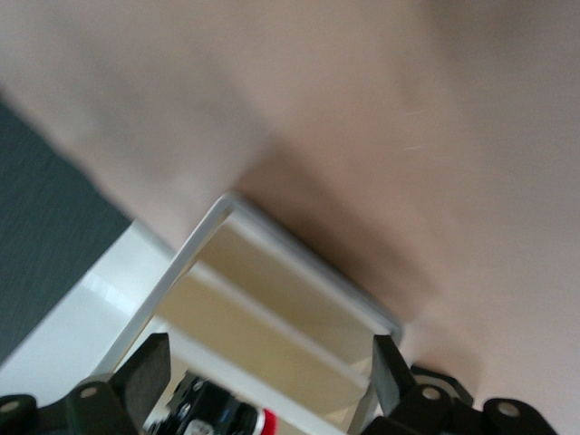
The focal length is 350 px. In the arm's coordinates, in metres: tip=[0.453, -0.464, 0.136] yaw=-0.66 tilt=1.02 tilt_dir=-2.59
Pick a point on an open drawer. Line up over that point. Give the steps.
Open drawer: pixel (299, 271)
Where the gripper would land: (382, 152)
Error right in the picture ≈ -0.052 m
Error up in the picture ≈ -0.210 m
Picture right, in the arm's axes = (cos(yaw), sin(yaw)) = (cos(-0.66), sin(-0.66)) = (0.790, -0.613)
Picture up, in the arm's axes = (-sin(yaw), cos(yaw)) = (0.613, 0.790)
Move = error right · picture right + error up · picture up = -0.052 · (0.790, -0.613) + (-0.210) · (0.613, 0.790) = (-0.170, -0.134) m
Target = tip + move = (0.453, -0.464) + (-0.170, -0.134) = (0.283, -0.598) m
Length of the move = √((-0.170)² + (-0.134)²) = 0.216 m
Lined up before moving (within 0.02 m)? 0.216 ≥ 0.02, so no
